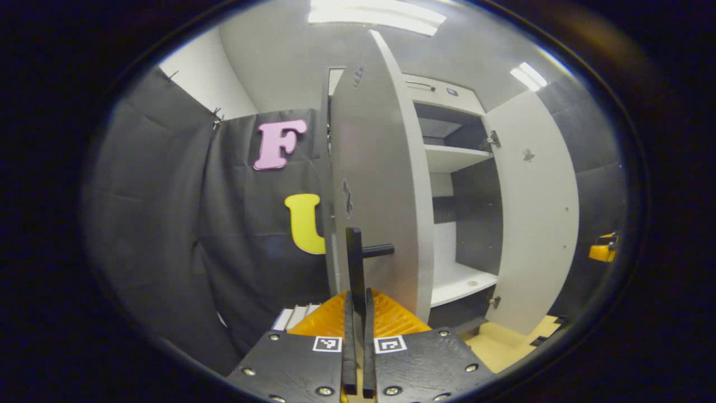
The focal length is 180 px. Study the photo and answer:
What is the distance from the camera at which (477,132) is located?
1.359ft

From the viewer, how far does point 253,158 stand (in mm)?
719

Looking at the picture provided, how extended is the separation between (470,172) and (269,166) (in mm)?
823

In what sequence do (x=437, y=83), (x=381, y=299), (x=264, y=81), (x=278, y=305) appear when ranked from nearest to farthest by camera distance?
(x=381, y=299) → (x=437, y=83) → (x=278, y=305) → (x=264, y=81)

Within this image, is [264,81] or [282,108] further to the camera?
[282,108]

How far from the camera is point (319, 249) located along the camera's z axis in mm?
728

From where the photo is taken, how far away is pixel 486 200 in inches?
17.42

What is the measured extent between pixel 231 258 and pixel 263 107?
2266 millimetres

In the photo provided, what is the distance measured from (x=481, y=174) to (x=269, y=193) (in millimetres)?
819

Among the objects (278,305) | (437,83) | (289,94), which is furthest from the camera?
(289,94)

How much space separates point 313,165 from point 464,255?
0.763 metres

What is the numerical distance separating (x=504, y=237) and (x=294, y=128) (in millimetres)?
1004

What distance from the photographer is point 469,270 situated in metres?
0.508

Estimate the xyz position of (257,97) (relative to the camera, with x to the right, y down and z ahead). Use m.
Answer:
(-1.278, -1.559, 1.637)

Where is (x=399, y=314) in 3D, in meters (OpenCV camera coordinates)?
(0.026, 0.078, 0.090)

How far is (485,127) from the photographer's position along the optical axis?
0.379m

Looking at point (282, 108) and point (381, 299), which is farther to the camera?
point (282, 108)

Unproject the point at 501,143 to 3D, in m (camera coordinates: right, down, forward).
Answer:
(0.388, -0.185, 0.338)

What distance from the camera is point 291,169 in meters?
0.761

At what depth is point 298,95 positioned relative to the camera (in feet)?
5.822

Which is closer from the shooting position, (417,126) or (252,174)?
(417,126)

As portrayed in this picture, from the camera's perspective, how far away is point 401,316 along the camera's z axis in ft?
0.284

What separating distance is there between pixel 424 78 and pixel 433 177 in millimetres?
372
